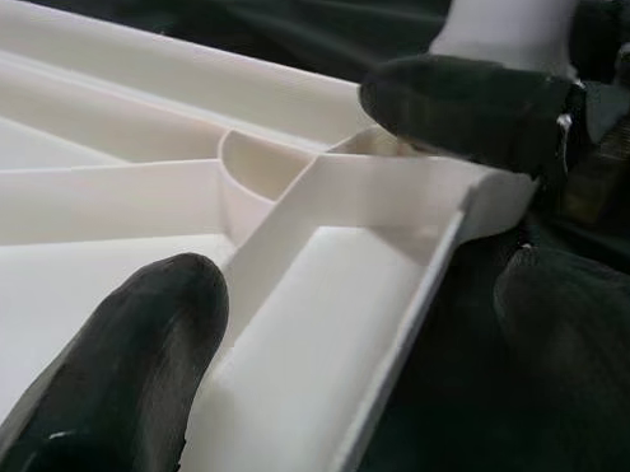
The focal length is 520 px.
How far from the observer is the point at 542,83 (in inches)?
4.84

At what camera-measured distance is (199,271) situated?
0.297 feet

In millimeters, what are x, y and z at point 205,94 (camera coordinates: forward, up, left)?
(211, 58, 45)

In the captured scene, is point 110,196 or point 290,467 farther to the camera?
point 110,196

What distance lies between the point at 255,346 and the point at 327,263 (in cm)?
3.5

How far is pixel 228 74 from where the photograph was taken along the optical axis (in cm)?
20.4

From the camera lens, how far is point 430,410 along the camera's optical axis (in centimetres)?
13.7

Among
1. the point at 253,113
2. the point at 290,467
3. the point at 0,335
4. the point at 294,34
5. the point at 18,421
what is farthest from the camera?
the point at 294,34

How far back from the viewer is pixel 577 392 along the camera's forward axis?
0.245 ft

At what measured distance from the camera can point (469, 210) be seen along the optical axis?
0.480ft

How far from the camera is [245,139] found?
16.8cm

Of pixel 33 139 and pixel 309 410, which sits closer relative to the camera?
pixel 309 410

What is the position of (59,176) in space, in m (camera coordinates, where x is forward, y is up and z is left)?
(0.164, 0.019, 0.081)

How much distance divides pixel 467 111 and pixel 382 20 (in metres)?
0.23

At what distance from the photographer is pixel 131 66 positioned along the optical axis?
0.22 meters

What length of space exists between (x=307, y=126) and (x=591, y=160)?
99 mm

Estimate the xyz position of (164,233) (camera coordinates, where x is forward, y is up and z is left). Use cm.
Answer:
(17.4, 0.1, 5.1)

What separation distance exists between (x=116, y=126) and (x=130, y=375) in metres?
0.17

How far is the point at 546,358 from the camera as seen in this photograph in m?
0.08

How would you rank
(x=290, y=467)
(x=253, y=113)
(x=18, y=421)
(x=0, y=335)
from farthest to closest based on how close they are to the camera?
1. (x=253, y=113)
2. (x=0, y=335)
3. (x=290, y=467)
4. (x=18, y=421)

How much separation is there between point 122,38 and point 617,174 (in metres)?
0.20

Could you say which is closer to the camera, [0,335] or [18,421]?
[18,421]

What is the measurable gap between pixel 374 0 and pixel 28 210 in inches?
10.94
